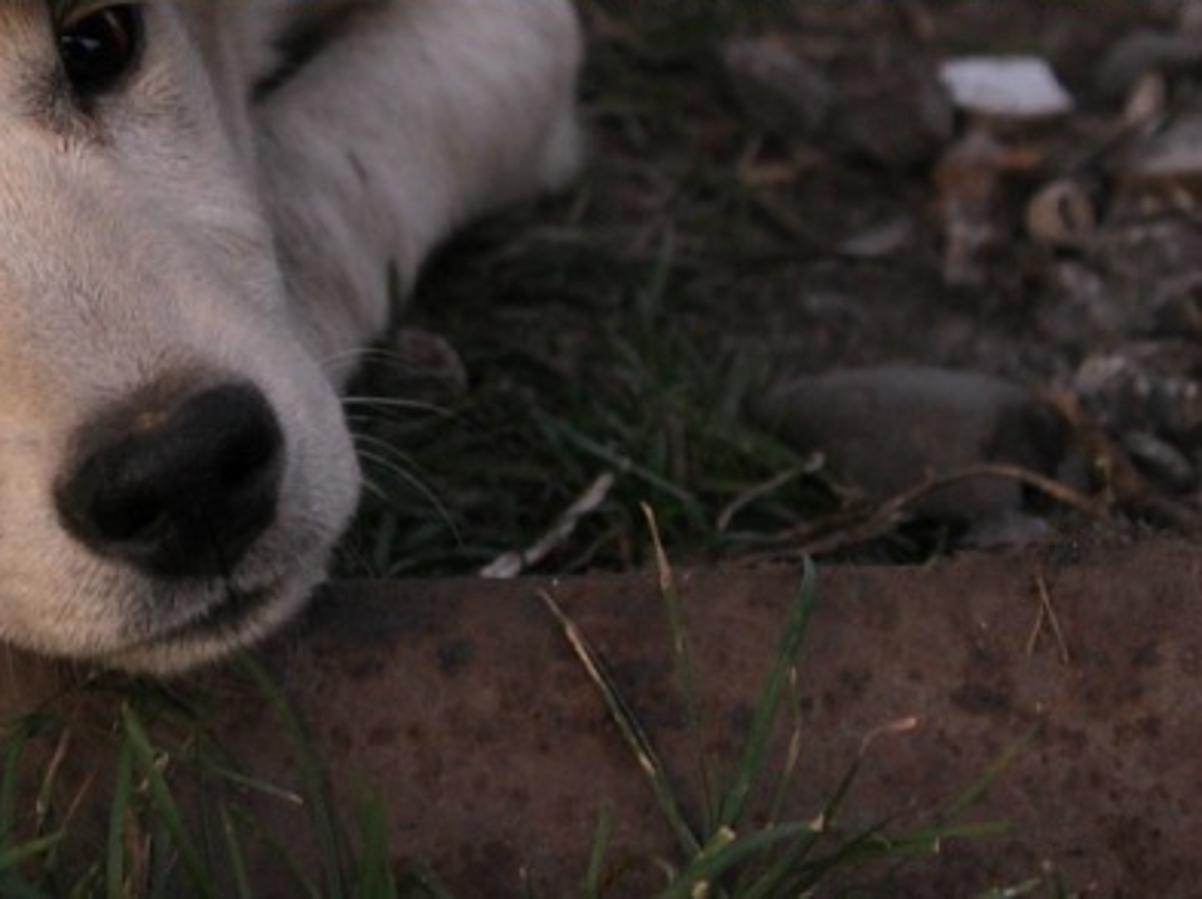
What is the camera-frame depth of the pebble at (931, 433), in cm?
110.8
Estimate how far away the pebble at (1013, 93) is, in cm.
123.0
